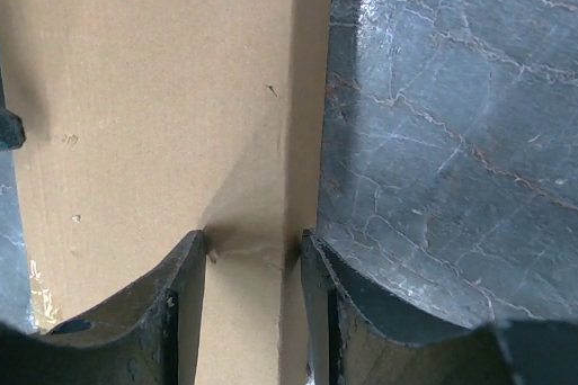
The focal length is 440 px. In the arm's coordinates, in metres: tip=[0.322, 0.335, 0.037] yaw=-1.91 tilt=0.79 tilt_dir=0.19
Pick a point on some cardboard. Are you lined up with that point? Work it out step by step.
Cardboard: pixel (162, 42)
Where the gripper would land if it went straight down: (252, 242)
Gap right in the image ~ -0.025 m
Gap up in the image ~ 0.065 m
Image right, in the arm's axes = (cos(yaw), sin(yaw)) = (cos(-1.91), sin(-1.91)) = (-0.333, -0.943)
Image up, in the arm's axes = (-sin(yaw), cos(yaw)) = (0.943, -0.333)
Move = gap right * image right + gap up * image up = -0.025 * (-0.333, -0.943) + 0.065 * (0.943, -0.333) = (0.070, 0.002) m
Goal = tip + move = (0.322, 0.335) + (0.070, 0.002) = (0.392, 0.337) m
Distance to move = sqrt(0.070**2 + 0.002**2) = 0.070 m
Lined up (within 0.02 m)? 0.070 >= 0.02, so no
